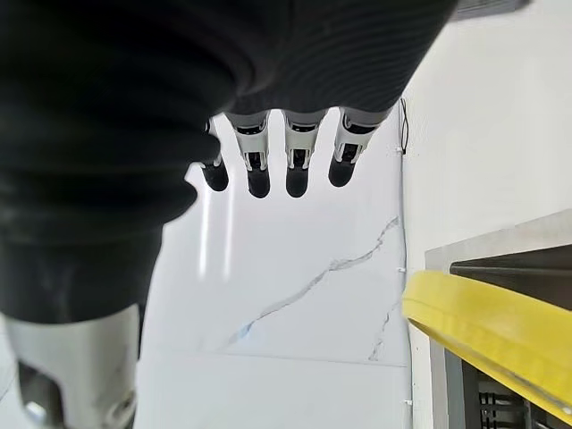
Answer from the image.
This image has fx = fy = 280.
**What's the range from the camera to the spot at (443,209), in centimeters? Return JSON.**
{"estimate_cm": 41.8}

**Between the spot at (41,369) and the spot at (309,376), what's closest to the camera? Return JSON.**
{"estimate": "spot at (41,369)"}

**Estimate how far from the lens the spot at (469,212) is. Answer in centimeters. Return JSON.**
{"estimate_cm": 35.3}

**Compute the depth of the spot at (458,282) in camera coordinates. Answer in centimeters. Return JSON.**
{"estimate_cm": 16.3}

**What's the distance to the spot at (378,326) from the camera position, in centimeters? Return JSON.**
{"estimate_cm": 50.5}

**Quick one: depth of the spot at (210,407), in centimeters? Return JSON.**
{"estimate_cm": 52.7}

